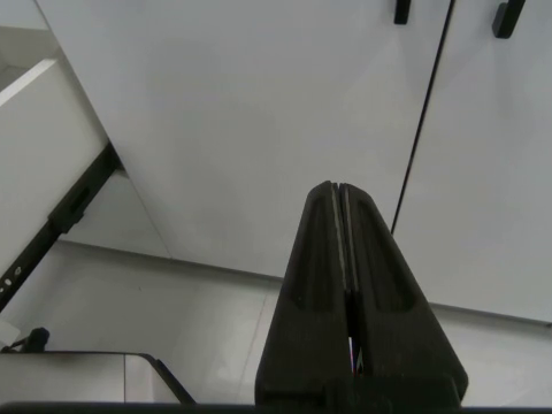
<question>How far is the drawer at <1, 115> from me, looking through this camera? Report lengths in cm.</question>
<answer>Approximately 41.2 cm.</answer>
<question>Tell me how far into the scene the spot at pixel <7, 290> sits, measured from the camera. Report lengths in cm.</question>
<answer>Approximately 44.8 cm.</answer>
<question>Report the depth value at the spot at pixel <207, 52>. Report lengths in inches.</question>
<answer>The camera is 15.6 in from the spot at pixel <207, 52>.</answer>
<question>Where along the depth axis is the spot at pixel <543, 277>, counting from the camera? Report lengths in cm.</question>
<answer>It's roughly 53.7 cm from the lens.</answer>
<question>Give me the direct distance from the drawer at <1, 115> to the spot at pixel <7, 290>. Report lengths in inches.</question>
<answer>Looks like 7.6 in.</answer>
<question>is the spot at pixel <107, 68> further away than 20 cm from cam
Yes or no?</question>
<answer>yes</answer>
